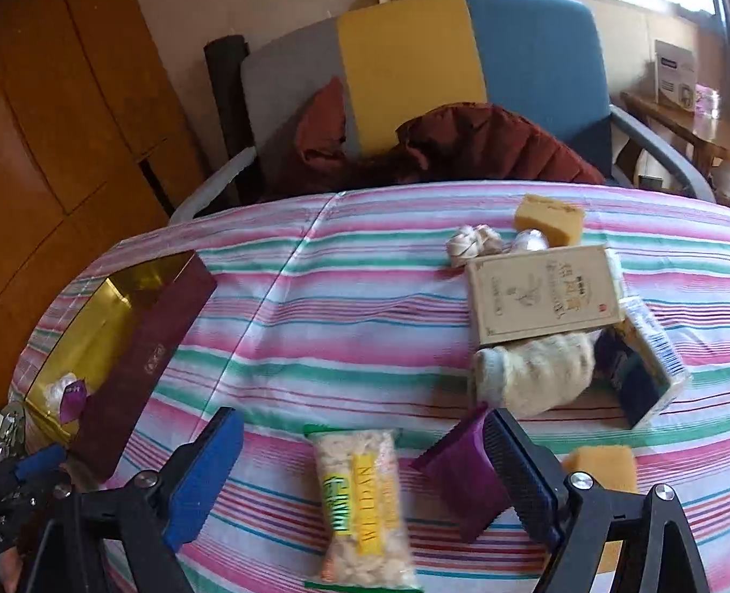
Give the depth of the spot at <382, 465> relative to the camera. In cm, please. 16.5
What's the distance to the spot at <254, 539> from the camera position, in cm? 15.9
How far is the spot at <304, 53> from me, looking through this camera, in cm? 80.2
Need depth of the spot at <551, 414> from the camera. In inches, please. 7.2
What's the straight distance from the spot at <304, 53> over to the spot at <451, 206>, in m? 0.817
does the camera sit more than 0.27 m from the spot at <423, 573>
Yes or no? No.
